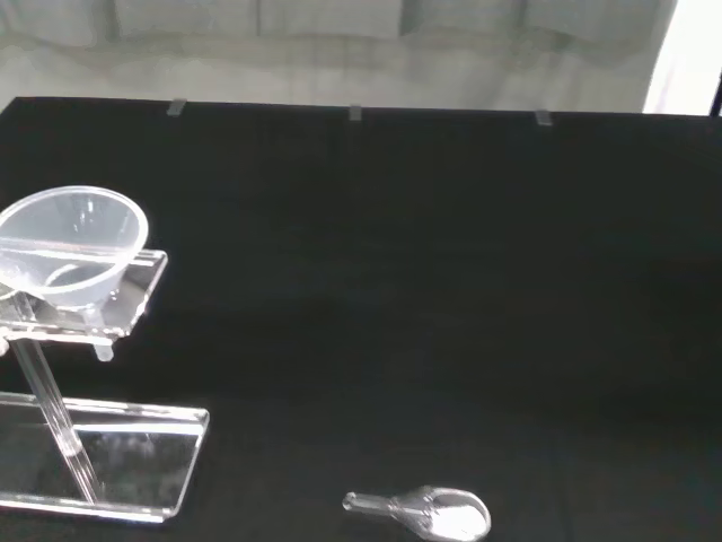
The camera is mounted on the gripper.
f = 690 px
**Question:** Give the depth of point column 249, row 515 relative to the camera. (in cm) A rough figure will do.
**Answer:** 52 centimeters

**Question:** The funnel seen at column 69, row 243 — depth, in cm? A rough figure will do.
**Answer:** 44 centimeters

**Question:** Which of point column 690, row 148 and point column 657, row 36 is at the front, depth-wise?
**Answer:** point column 690, row 148

